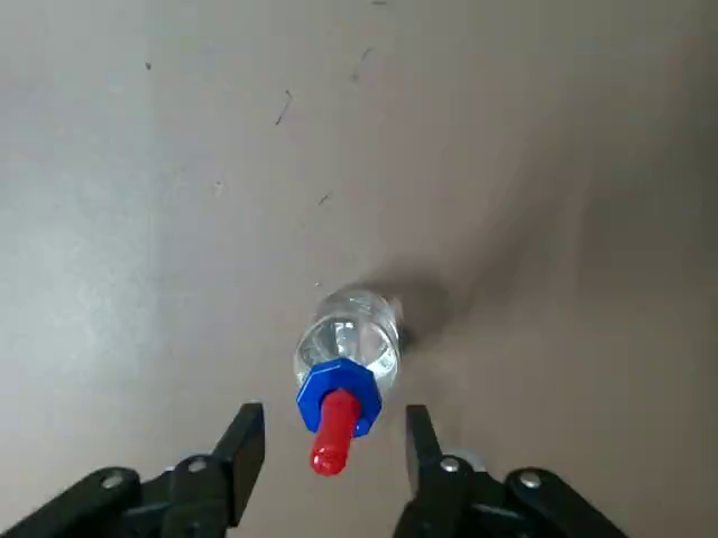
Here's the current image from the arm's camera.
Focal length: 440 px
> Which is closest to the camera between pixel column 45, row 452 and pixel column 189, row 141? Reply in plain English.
Comparing pixel column 45, row 452 and pixel column 189, row 141, the smaller distance from the camera belongs to pixel column 189, row 141.
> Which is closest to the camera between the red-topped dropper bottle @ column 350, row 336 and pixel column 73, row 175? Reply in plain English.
Comparing the red-topped dropper bottle @ column 350, row 336 and pixel column 73, row 175, the smaller distance from the camera belongs to the red-topped dropper bottle @ column 350, row 336.
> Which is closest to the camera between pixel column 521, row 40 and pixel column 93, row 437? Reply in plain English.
Comparing pixel column 521, row 40 and pixel column 93, row 437, the smaller distance from the camera belongs to pixel column 521, row 40.
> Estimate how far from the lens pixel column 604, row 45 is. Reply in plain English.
The distance between the lens and pixel column 604, row 45 is 24.9 cm.
